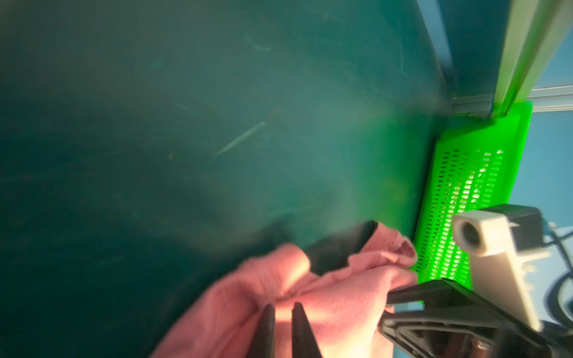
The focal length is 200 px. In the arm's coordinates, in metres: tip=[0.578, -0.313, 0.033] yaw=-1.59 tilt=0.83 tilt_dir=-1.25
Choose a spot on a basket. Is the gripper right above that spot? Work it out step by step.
Basket: pixel (478, 152)
Going straight down, the gripper lands at: (266, 292)
Gap right in the picture ≈ 0.369 m
Gap up in the picture ≈ 0.054 m
Picture right, in the arm's axes = (cos(yaw), sin(yaw)) = (cos(-1.59), sin(-1.59)) = (-0.019, -1.000)
Picture up, in the arm's axes = (-sin(yaw), cos(yaw)) = (1.000, -0.019)
Move = gap right × picture right + gap up × picture up = 0.369 × (-0.019, -1.000) + 0.054 × (1.000, -0.019) = (0.047, -0.370) m
Target = tip + move = (0.578, -0.313) + (0.047, -0.370) = (0.625, -0.683) m
Length of the move = √(0.047² + (-0.370)²) = 0.373 m
Lined up (within 0.02 m)? 0.373 ≥ 0.02, so no
